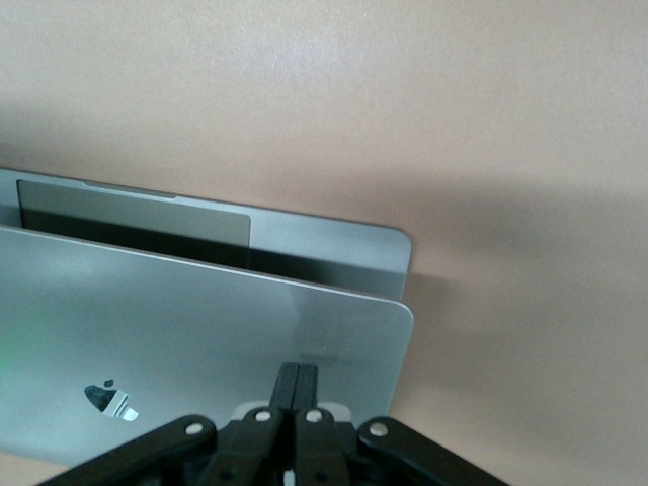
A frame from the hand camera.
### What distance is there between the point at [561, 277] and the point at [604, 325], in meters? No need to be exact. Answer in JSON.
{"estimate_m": 0.04}

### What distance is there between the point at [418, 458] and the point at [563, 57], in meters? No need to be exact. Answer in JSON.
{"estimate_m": 0.18}

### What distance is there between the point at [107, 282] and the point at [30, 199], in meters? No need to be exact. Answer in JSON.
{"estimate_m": 0.09}

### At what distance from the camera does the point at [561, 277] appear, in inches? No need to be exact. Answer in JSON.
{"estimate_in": 8}

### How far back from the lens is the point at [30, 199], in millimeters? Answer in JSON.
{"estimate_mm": 216}

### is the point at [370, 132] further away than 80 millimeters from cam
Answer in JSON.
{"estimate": true}

